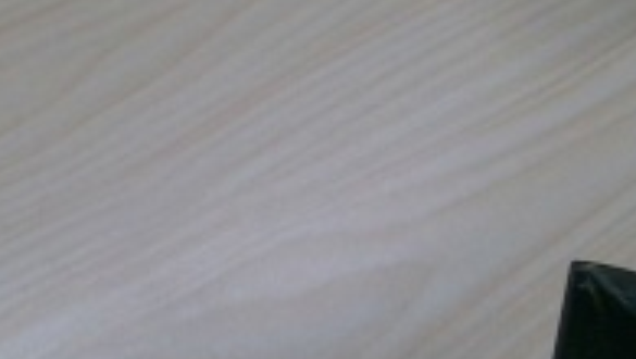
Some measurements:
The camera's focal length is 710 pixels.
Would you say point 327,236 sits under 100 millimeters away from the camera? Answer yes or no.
no
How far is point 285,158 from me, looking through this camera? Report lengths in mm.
230 millimeters
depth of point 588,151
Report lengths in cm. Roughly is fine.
24 centimeters
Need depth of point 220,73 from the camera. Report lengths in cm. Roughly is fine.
25 centimeters
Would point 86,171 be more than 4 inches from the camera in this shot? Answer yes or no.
yes
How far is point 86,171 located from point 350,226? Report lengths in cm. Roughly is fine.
9 centimeters
